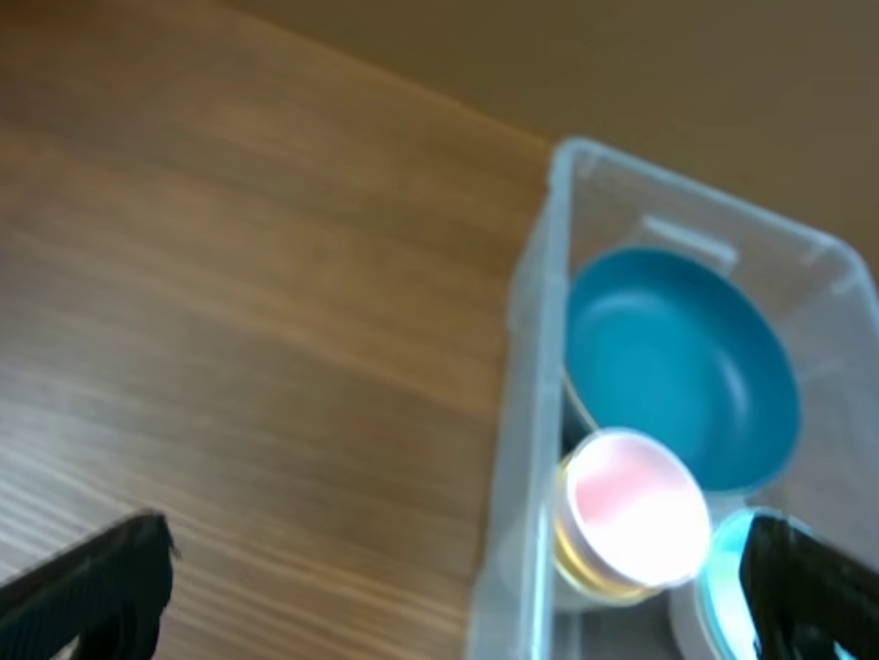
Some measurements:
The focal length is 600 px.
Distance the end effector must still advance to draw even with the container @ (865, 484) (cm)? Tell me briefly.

25.2 centimetres more.

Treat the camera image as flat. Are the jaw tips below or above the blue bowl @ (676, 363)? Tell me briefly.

The jaw tips appear below the blue bowl @ (676, 363) in the camera image.

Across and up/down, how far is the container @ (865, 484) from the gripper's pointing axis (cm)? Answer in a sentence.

You'd move 28.1 centimetres to the right and 20.5 centimetres down.

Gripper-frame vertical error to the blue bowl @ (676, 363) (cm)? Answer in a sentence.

Move the gripper 17.0 centimetres down.

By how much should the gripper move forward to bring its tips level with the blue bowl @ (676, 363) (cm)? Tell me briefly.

Close to 36.2 centimetres.

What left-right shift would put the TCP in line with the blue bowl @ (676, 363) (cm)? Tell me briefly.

17.8 centimetres to the right or so.

